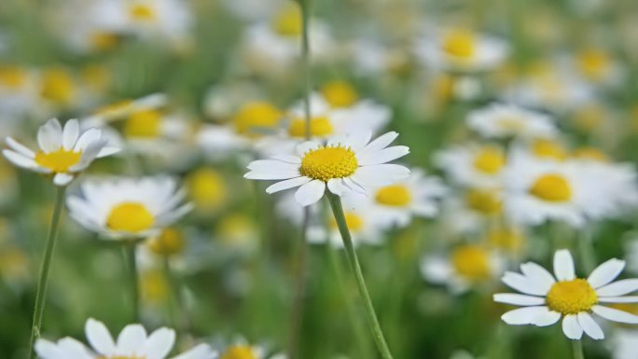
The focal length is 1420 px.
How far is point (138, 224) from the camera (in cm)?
24.8
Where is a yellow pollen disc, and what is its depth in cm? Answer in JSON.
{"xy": [328, 163], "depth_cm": 21.8}
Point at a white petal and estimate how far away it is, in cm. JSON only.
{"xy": [519, 299], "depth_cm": 21.9}
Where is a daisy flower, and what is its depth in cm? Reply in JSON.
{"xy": [334, 167], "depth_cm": 21.7}
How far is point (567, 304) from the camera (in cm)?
21.6
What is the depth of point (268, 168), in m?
0.221
